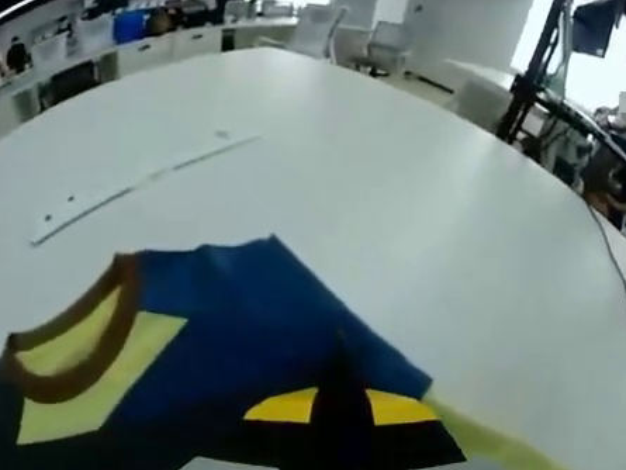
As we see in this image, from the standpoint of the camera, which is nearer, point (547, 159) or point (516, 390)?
point (516, 390)

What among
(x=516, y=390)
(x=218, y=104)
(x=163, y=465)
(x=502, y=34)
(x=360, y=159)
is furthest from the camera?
(x=502, y=34)

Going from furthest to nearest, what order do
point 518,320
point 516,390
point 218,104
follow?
point 218,104, point 518,320, point 516,390

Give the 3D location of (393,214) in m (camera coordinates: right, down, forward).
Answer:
(0.073, -0.020, 0.268)

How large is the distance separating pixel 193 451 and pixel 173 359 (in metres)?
0.054

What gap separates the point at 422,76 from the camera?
13.470 feet

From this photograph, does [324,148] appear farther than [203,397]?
Yes

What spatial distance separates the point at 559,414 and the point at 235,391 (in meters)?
0.226

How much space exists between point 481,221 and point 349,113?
10.68 inches

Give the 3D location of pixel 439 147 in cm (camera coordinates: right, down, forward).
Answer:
(18.4, -13.4, 40.1)

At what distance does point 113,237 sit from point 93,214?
5.2cm

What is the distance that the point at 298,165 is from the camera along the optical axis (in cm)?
31.0

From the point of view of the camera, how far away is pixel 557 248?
0.270 m

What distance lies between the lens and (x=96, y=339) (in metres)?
0.146

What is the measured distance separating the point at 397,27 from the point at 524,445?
375.7cm

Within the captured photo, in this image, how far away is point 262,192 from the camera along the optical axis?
0.271 meters

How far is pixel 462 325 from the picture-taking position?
0.611ft

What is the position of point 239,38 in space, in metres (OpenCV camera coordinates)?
(-0.860, -2.206, 2.750)

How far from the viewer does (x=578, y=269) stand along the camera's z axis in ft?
0.819

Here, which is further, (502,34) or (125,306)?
(502,34)

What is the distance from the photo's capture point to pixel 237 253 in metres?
0.210

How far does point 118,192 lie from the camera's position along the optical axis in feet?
0.842

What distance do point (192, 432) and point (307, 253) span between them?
0.479 ft
